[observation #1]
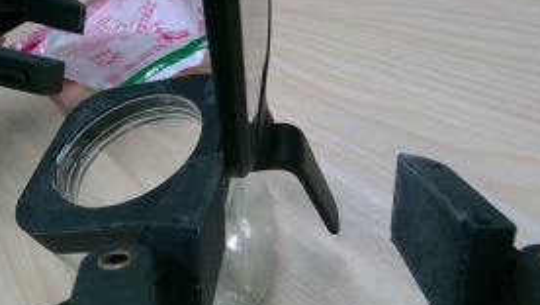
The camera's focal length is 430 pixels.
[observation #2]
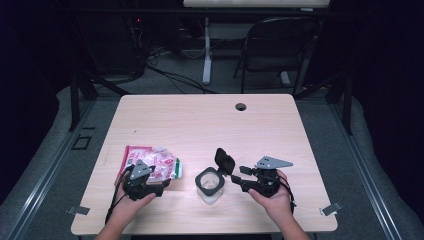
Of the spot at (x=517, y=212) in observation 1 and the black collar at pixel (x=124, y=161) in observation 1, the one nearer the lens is the spot at (x=517, y=212) in observation 1.
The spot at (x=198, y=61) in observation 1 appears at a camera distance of 0.282m.
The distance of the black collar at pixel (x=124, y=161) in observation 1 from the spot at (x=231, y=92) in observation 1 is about 0.224m.
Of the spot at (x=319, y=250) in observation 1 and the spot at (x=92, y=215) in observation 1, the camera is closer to the spot at (x=92, y=215) in observation 1.
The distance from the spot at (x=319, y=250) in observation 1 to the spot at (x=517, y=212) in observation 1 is 0.090m.
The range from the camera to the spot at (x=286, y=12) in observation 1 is 0.356m.
